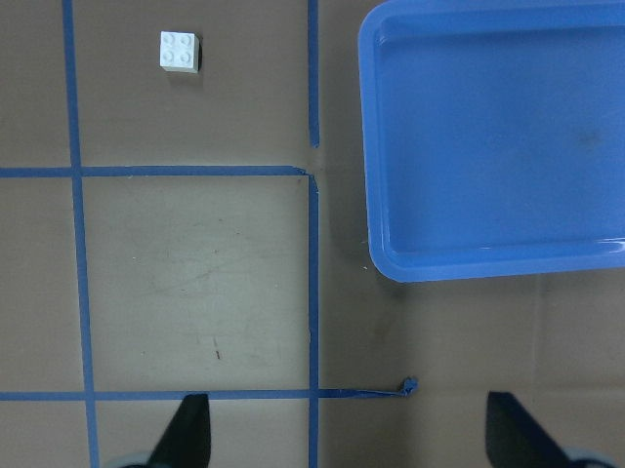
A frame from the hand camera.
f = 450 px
what depth is the spot at column 316, row 183 at
Report lengths in cm. A rough figure will do. Reply in plain English.
=> The depth of the spot at column 316, row 183 is 46 centimetres.
is the spot at column 454, row 20 closer than 30 centimetres to the camera
True or false?
=> False.
What depth does the camera see the spot at column 418, row 386 at? Report lengths in cm. A rough figure will do. Reply in plain English.
=> The camera depth at the spot at column 418, row 386 is 49 centimetres.
What distance separates the spot at column 102, row 308 from the camera? Report lengths in cm. A rough figure will do. Reply in plain English.
=> From the viewpoint of this photo, the spot at column 102, row 308 is 47 centimetres away.
The spot at column 316, row 183 is how far from the spot at column 454, row 20? Report lengths in cm. A rough figure will do. Reply in plain English.
=> Straight-line distance, the spot at column 454, row 20 to the spot at column 316, row 183: 20 centimetres.
i need the depth for the spot at column 67, row 408
Report lengths in cm. A rough figure will do. Reply in plain English.
=> In camera coordinates, the spot at column 67, row 408 has a depth of 48 centimetres.
Tell me if the spot at column 401, row 302 is nearer to the camera than 36 centimetres. True or false?
=> False.
